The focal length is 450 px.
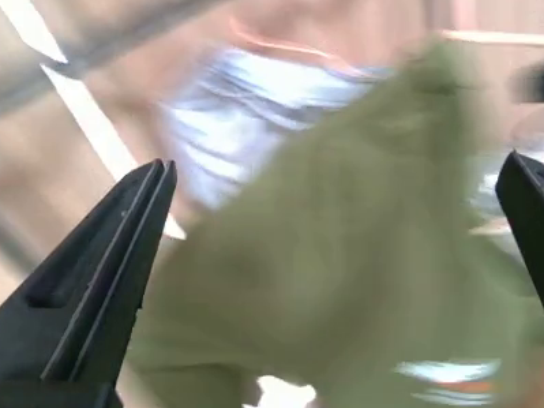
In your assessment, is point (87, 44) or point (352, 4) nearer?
point (87, 44)

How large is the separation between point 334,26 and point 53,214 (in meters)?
0.624

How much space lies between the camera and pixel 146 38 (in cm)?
69.8

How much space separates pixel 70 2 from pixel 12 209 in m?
0.335

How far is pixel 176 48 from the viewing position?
728 mm

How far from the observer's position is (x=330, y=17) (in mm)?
842

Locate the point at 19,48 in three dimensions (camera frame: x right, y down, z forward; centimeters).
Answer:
(-33.1, -20.5, 59.7)

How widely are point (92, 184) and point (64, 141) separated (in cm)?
9.4

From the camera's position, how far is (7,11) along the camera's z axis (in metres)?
0.574

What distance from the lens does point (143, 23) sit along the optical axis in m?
0.684

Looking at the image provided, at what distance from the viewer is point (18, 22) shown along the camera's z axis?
58.3 cm

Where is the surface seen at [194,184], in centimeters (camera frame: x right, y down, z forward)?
(-14.3, -3.6, 82.8)

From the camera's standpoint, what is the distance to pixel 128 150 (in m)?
0.752

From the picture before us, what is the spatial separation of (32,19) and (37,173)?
9.96 inches

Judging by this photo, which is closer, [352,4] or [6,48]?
[6,48]

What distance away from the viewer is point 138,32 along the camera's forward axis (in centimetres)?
68.7

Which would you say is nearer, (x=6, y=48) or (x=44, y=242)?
(x=6, y=48)

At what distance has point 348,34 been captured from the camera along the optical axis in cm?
88.2

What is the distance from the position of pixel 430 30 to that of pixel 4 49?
2.724 ft

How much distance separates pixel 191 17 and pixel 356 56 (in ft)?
1.223

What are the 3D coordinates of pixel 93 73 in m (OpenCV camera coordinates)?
(-0.265, -0.195, 0.671)
